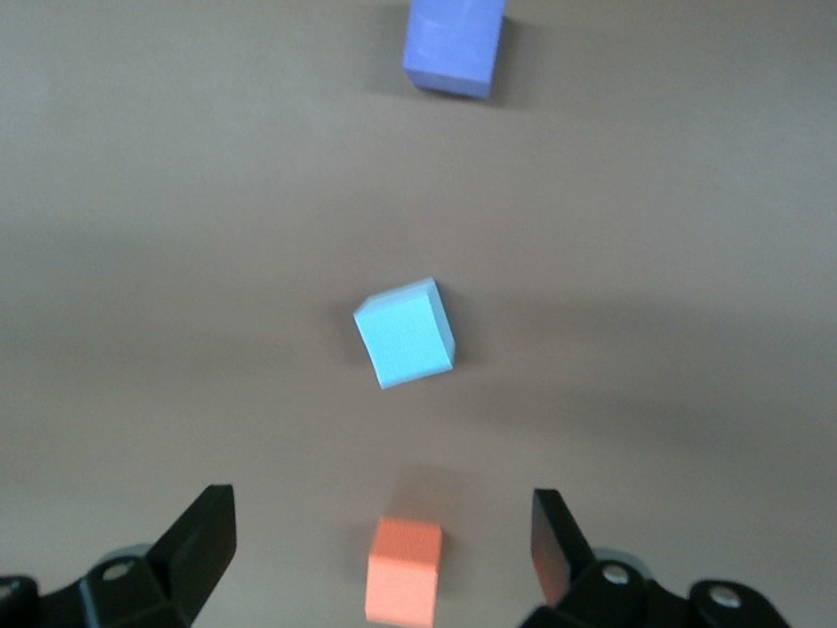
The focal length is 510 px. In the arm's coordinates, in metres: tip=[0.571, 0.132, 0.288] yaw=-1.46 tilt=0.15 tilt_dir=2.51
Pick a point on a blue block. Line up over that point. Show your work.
Blue block: at (402, 321)
Spot straight below the gripper: (434, 329)
Error right in the image ≈ -0.024 m
Error up in the image ≈ 0.007 m
Image right, in the arm's axes = (cos(yaw), sin(yaw)) = (cos(-1.46), sin(-1.46)) = (0.111, -0.994)
Image up, in the arm's axes = (-sin(yaw), cos(yaw)) = (0.994, 0.111)
Move = error right × image right + error up × image up = -0.024 × (0.111, -0.994) + 0.007 × (0.994, 0.111) = (0.004, 0.025) m
Target = tip + move = (0.571, 0.132) + (0.004, 0.025) = (0.575, 0.157) m
Distance to move = √(0.004² + 0.025²) = 0.025 m
Already lined up (within 0.02 m)? 0.025 ≥ 0.02, so no
